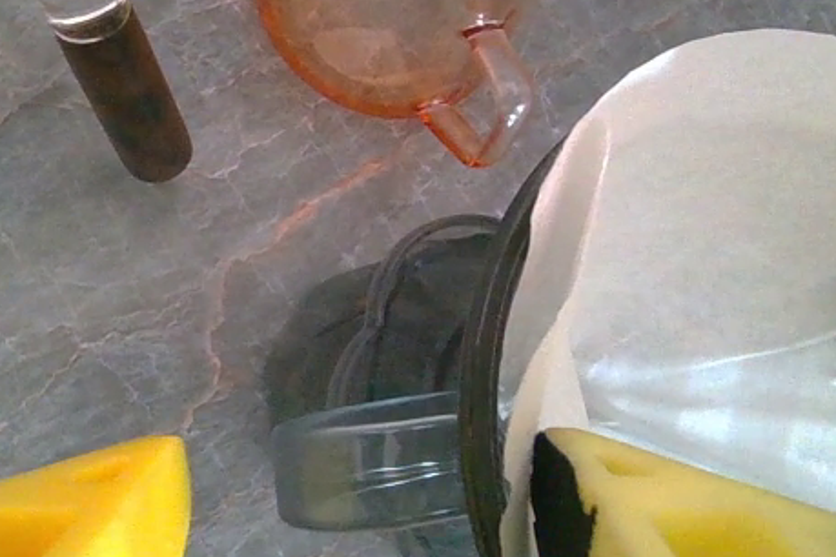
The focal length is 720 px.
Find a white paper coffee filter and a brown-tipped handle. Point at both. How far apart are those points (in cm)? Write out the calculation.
White paper coffee filter: at (756, 166), depth ≈ 11.8 cm
Brown-tipped handle: at (117, 70), depth ≈ 18.1 cm
Difference across the image ≈ 13.0 cm
Depth difference = 18.1 − 11.8 = 6.3 cm
Total distance = √(difference across the image² + depth difference²) = √(13.0² + 6.3²) = 14.4 cm
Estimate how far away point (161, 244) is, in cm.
25.0
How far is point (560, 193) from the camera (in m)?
0.094
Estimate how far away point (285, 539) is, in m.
0.241
